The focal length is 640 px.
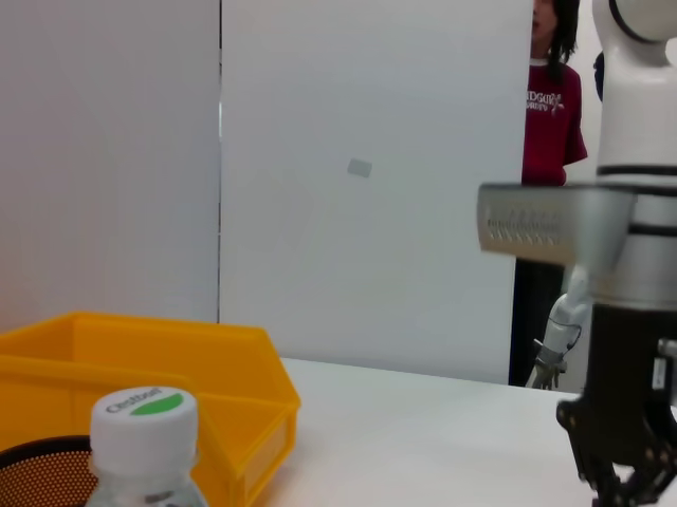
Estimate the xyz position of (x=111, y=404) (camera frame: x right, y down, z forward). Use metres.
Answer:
(-0.068, 0.046, 0.202)

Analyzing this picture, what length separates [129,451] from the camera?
7.52 inches

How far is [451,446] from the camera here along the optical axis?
61.2 cm

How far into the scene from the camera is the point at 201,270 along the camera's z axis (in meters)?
0.864

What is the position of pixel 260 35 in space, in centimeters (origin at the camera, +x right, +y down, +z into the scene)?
(-9.2, -28.9, 84.6)

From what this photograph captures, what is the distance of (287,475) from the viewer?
0.544m

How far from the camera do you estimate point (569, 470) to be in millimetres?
571

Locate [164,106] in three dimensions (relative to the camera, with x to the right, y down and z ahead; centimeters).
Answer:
(-19.4, -17.5, 75.4)

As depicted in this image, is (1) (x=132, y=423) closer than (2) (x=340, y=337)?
Yes

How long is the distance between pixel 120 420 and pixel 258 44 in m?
0.734

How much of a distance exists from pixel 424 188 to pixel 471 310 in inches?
6.66

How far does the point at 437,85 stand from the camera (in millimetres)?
809

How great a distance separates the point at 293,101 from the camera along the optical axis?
0.849 m

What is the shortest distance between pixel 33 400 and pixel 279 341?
0.473m

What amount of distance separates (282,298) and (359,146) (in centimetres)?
23.2

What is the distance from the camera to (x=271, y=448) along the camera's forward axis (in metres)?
0.483

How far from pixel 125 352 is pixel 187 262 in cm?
27.7

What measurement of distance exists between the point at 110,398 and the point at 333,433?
0.451 m

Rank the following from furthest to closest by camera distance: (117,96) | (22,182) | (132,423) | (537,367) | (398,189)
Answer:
(537,367)
(398,189)
(117,96)
(22,182)
(132,423)

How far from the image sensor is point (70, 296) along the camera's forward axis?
2.046ft

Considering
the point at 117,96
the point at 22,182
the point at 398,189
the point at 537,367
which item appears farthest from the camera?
the point at 537,367

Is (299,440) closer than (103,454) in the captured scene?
No

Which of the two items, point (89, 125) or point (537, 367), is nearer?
point (89, 125)
